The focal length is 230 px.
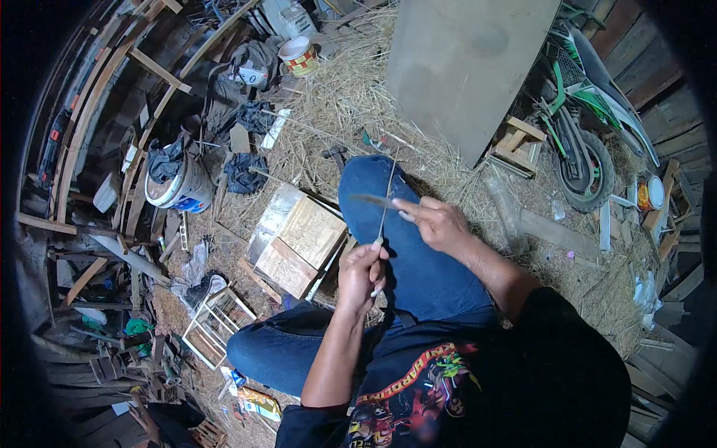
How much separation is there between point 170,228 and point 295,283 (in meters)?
1.062

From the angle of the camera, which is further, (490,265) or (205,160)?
(205,160)

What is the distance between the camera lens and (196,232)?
105.3 cm

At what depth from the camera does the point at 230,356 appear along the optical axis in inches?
17.02

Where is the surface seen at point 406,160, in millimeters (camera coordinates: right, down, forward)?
(163, -294, 922)

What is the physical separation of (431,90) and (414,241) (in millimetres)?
656

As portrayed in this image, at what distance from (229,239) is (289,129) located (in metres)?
0.606

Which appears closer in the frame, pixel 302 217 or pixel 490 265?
pixel 490 265

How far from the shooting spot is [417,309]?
0.436m

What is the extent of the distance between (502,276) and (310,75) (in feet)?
3.735

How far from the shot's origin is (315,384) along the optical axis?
33.3cm

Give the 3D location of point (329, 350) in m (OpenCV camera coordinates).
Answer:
(-0.065, 0.205, 0.353)

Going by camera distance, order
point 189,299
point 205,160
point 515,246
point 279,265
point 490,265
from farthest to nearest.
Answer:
point 205,160 > point 189,299 > point 515,246 > point 279,265 > point 490,265

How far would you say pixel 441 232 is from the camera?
372 mm

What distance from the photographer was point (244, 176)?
3.140 ft

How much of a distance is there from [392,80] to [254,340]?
0.999 meters

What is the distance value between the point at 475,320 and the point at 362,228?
0.310 meters

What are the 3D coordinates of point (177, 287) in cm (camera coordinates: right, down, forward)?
(-104.8, 31.2, 92.0)

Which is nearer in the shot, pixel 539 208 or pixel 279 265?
pixel 279 265

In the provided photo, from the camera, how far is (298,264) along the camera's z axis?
687 mm

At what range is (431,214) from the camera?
37.5cm

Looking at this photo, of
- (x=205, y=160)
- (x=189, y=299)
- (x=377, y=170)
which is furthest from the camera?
(x=205, y=160)

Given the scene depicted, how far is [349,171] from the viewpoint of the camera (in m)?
0.429
